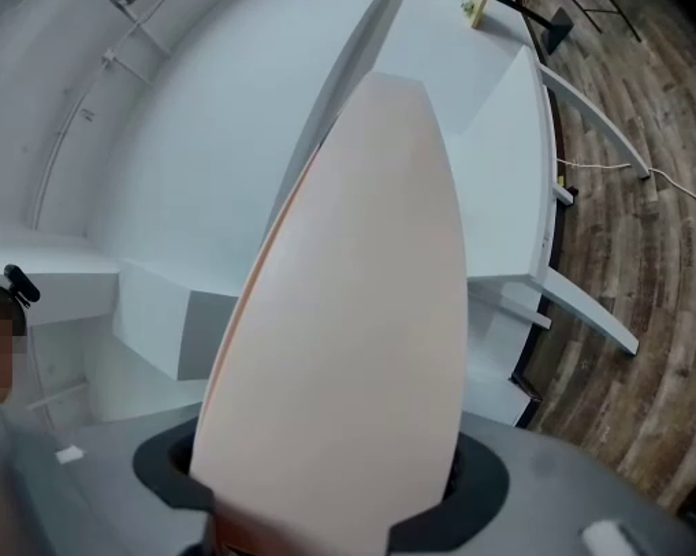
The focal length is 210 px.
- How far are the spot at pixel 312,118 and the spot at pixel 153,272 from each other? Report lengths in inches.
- about 39.7 in
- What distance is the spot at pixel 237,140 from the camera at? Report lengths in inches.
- about 33.1 in
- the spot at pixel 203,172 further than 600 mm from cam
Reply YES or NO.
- YES
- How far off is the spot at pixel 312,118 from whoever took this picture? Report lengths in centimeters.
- about 84.9 cm
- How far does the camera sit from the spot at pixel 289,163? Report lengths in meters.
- about 0.822 m
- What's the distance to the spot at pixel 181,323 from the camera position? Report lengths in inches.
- about 25.7 in
